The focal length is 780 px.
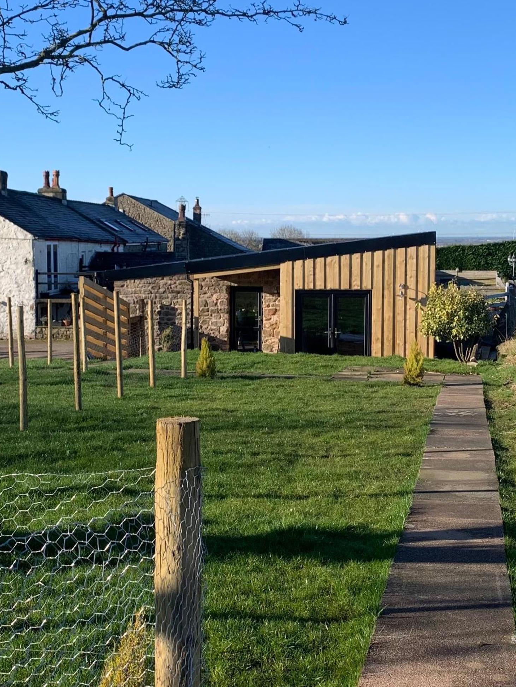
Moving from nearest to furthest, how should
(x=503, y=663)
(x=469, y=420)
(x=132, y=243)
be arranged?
(x=503, y=663) < (x=469, y=420) < (x=132, y=243)

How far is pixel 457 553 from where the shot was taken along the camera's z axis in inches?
235

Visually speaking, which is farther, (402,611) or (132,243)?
(132,243)

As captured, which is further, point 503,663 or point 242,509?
point 242,509

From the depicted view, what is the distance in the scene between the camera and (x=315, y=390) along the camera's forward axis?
49.1 ft

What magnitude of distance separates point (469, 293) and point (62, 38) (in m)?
12.5

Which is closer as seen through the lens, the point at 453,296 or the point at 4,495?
the point at 4,495

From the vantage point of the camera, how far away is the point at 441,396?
14430mm

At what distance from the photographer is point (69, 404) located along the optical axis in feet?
41.9

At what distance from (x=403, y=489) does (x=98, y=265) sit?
31.7 meters

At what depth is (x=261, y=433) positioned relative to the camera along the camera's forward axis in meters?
10.6

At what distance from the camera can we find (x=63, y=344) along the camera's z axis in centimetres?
2976

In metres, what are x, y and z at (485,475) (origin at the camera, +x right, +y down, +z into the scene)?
(2.44, 1.42, 8.34)

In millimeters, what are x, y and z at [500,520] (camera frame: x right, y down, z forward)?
(2103, 1533, 6743)

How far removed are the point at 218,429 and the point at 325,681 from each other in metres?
6.84

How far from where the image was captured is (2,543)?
19.5 feet

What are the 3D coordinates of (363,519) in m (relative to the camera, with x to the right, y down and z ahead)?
(0.92, 1.54, 6.78)

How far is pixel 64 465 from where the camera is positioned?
847 centimetres

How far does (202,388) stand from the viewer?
15.0 m

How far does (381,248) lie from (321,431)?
1174 cm

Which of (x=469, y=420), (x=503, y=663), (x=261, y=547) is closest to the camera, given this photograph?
(x=503, y=663)

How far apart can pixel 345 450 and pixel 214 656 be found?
557 cm

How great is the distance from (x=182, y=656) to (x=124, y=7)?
385 inches
